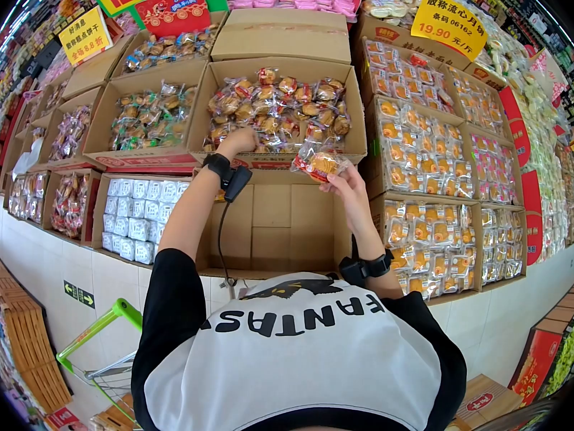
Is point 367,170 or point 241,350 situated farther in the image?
point 367,170

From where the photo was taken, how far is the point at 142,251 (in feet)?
1.798

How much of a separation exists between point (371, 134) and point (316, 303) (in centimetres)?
50.7

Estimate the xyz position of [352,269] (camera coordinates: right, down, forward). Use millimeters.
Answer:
(113, 95, 365)

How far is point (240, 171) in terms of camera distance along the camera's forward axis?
0.406 meters

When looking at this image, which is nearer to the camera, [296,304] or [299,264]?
[296,304]

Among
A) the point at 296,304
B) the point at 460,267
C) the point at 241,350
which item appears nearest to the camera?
the point at 241,350

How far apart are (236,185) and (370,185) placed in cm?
37.8

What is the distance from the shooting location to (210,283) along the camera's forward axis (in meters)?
1.285

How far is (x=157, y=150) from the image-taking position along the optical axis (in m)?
0.447

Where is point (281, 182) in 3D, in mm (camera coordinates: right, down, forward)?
(-16, -98, 651)

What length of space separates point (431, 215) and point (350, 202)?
0.370 m

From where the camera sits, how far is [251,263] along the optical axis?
2.106 feet

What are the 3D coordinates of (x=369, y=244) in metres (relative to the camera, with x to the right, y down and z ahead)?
(0.140, 0.051, 0.356)

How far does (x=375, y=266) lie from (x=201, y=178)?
13.19 inches

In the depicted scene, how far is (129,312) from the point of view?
35.2 cm

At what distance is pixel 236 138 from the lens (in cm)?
40.4

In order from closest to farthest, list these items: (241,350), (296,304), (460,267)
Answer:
(241,350)
(296,304)
(460,267)

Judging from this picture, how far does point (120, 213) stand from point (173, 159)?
288mm

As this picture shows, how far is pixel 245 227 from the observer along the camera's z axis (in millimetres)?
653

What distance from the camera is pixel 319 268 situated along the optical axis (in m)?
0.657

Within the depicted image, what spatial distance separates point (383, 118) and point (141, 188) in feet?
2.499
